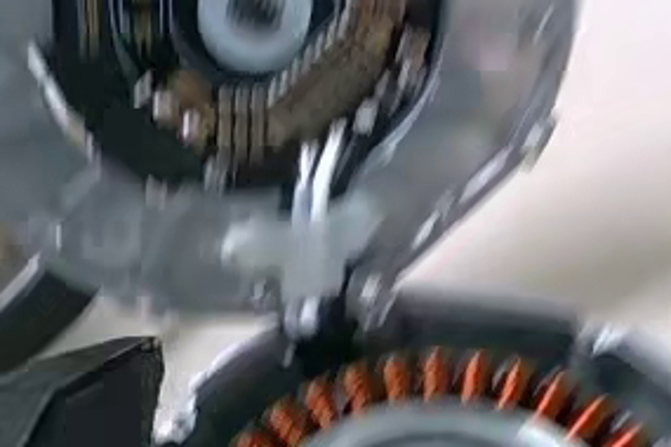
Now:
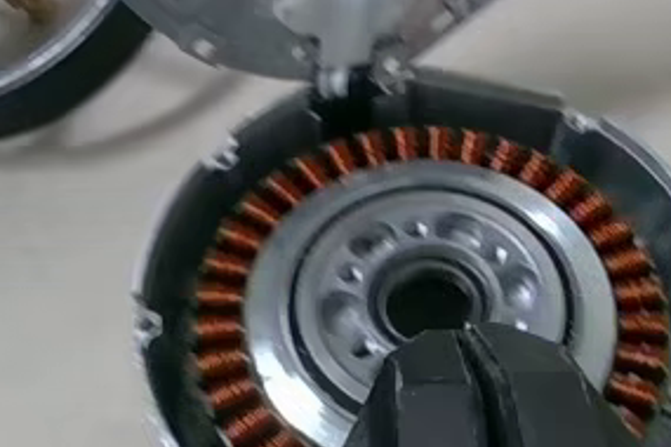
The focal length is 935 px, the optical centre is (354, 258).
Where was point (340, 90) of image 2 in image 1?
[310, 328]
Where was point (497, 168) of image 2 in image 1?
[504, 400]
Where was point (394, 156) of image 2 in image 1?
[381, 397]
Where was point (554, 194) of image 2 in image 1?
[577, 427]
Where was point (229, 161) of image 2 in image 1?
[189, 424]
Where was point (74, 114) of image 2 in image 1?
[47, 350]
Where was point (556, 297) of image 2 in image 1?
out of view
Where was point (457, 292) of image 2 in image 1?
out of view
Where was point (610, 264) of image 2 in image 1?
out of view
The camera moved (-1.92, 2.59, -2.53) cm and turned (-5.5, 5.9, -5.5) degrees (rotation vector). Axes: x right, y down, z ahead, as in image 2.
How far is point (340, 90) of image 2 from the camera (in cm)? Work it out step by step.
In image 1: (310, 328)
Lens distortion: small
Corrected for the turn = (310, 328) rotated by (5.5, -5.9, 5.5) degrees = (211, 229)
Shift in y = 229 - 90 = 139 px
Pixels from centre = 229 - 258 = -29 px
Depth = (focal length * move down - pixels from centre * move ahead) / shift = (935 * 2.59 - (-29) * (-2.53)) / 139 = (2421.65 - 73.37) / 139 = 2348.28 / 139 = 16.9 cm
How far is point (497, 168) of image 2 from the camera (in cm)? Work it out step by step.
In image 1: (504, 400)
Lens distortion: small
Corrected for the turn = (504, 400) rotated by (5.5, -5.9, 5.5) degrees = (396, 317)
Shift in y = 317 - 168 = 149 px
Pixels from centre = 317 - 258 = 59 px
Depth = (focal length * move down - pixels from centre * move ahead) / shift = (935 * 2.59 - 59 * (-2.53)) / 149 = (2421.65 - (-149.27)) / 149 = 2570.92 / 149 = 17.3 cm
